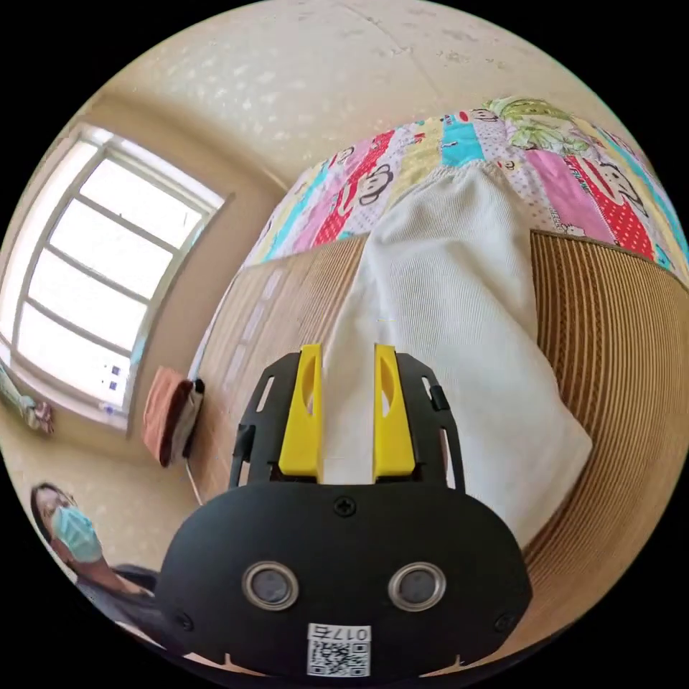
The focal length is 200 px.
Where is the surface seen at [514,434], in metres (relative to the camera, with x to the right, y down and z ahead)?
(0.159, 0.078, 0.138)

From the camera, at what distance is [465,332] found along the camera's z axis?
0.20 metres

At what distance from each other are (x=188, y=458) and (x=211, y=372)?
34.7cm

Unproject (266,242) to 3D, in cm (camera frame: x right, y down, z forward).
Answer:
(-32.4, -45.1, 73.3)

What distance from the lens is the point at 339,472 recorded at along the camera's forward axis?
8.83 inches

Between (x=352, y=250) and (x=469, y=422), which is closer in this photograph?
(x=469, y=422)

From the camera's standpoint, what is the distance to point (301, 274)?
0.44 meters

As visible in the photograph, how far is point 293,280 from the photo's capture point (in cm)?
45.5

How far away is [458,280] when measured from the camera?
0.705 feet

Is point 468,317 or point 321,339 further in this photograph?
point 321,339

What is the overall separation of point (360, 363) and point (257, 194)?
4.975 feet

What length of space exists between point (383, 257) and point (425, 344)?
166mm

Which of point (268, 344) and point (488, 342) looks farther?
point (268, 344)

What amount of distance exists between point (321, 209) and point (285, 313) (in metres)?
0.38

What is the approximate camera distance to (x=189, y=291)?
1008mm

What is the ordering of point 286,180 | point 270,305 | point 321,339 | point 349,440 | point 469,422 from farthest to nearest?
1. point 286,180
2. point 270,305
3. point 321,339
4. point 349,440
5. point 469,422

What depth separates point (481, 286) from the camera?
19.9 cm

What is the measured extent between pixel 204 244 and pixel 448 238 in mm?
1374

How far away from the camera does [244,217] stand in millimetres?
1081

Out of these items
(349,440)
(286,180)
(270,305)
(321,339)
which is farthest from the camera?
(286,180)

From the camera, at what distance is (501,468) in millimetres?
134

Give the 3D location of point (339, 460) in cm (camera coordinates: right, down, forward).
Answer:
(-0.6, 13.6, 23.0)

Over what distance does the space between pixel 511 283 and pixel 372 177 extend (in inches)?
19.46
